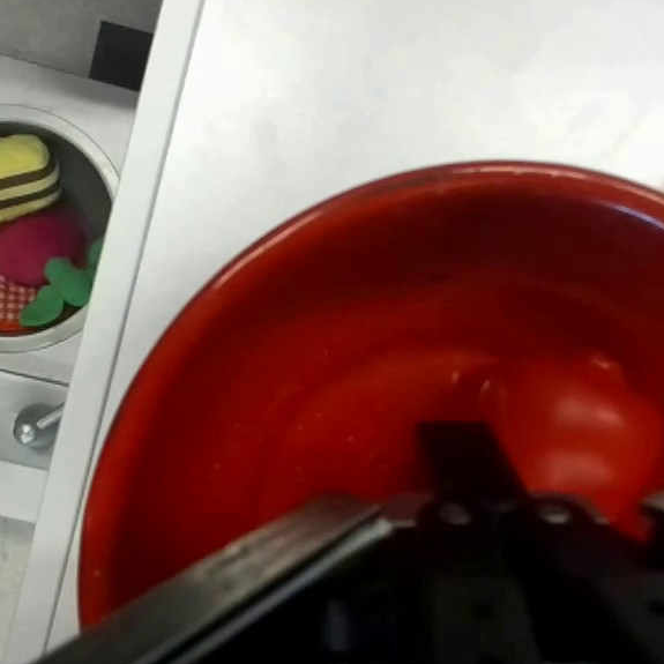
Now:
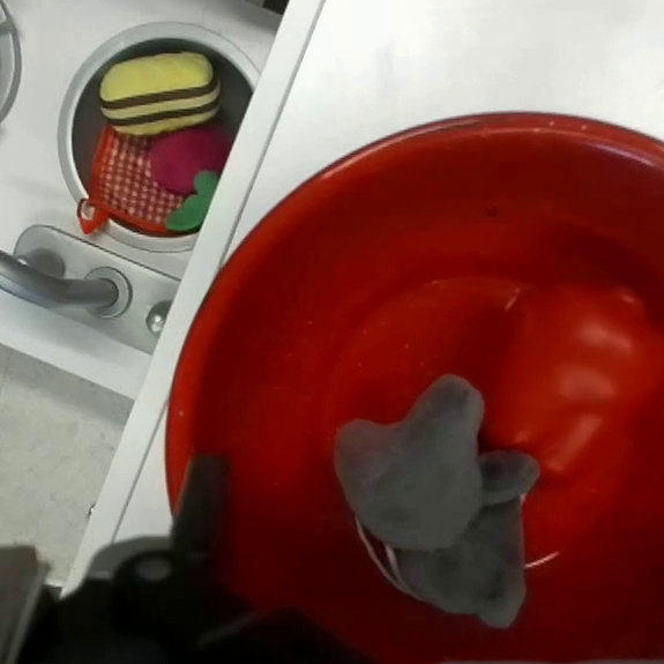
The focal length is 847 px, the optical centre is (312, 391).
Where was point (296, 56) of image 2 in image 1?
[160, 138]
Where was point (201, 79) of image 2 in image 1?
[37, 161]
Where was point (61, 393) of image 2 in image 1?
out of view
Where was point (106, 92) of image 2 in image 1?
out of view
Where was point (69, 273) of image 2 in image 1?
out of view
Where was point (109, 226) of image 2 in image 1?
out of view
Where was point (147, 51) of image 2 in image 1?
out of view
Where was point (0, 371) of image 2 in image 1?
out of view
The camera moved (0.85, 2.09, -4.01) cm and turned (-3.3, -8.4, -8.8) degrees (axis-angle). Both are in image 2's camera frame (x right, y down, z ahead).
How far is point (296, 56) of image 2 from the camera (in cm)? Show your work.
In image 1: (160, 138)
Lens distortion: small
With the camera's turn undone = (160, 138) rotated by (3.3, 8.4, 8.8) degrees = (328, 76)
Parallax in x = 328 - 296 = 32 px
Pixels from centre = 328 - 312 = 16 px
Depth = (focal length × move right - pixels from centre × move ahead) / parallax = (847 × 0.85 - 16 × (-4.01)) / 32 = (719.95 - (-64.16)) / 32 = 784.11 / 32 = 24.5 cm
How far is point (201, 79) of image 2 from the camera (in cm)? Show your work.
In image 1: (37, 161)
Lens distortion: small
With the camera's turn undone = (37, 161) rotated by (3.3, 8.4, 8.8) degrees = (206, 87)
Parallax in y = 87 - 79 = 8 px, too small to triangulate
Depth by eye ≈ 62.0 cm
